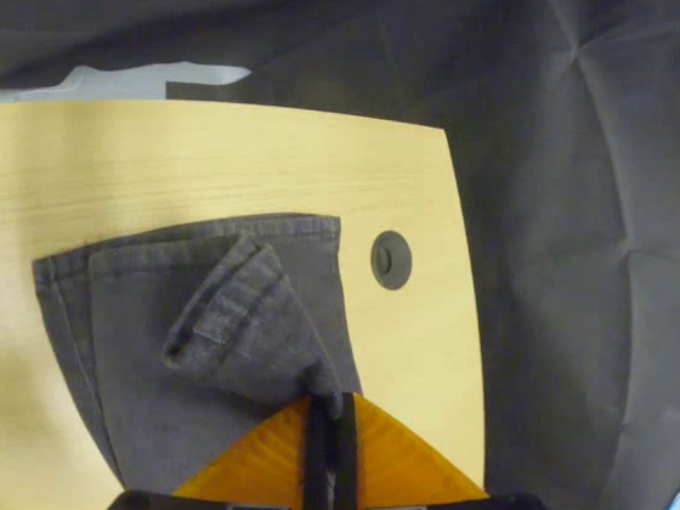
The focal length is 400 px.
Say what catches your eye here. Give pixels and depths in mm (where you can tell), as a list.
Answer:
- jeans [193,335]
- round grommet [390,259]: 426 mm

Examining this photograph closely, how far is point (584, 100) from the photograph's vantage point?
0.575 metres

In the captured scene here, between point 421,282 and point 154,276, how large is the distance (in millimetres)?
321

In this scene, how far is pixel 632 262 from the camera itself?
1.777 feet

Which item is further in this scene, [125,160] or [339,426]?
[125,160]

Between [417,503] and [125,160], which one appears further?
[125,160]

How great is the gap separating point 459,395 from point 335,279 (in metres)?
0.324

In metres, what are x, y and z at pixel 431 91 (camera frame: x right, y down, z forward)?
(0.223, -0.440, 0.837)

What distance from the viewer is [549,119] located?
63.5cm

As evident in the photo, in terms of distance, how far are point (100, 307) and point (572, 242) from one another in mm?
711

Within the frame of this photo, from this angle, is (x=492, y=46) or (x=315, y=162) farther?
(x=492, y=46)

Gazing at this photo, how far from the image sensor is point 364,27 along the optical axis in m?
0.965

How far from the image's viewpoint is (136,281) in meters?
0.228

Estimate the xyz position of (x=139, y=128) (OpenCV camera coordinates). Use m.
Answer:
(-0.148, -0.105, 0.245)

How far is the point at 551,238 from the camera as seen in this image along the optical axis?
25.65 inches

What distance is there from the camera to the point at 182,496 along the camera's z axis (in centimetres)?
6.9

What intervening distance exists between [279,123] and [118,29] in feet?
2.872

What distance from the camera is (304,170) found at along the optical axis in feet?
1.155
